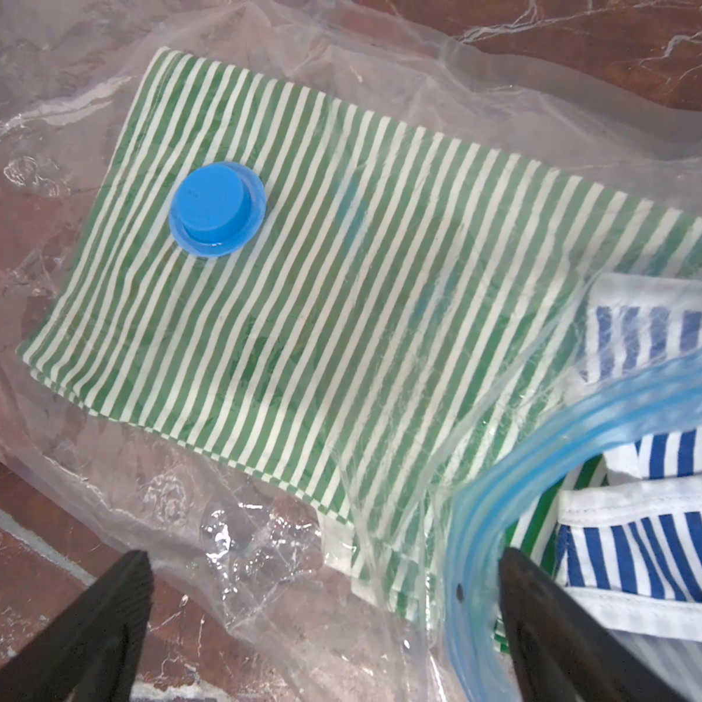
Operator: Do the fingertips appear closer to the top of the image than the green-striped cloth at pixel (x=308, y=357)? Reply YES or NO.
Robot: NO
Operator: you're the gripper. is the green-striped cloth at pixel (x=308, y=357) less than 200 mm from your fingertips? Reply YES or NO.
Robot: YES
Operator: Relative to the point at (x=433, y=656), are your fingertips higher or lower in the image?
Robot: higher
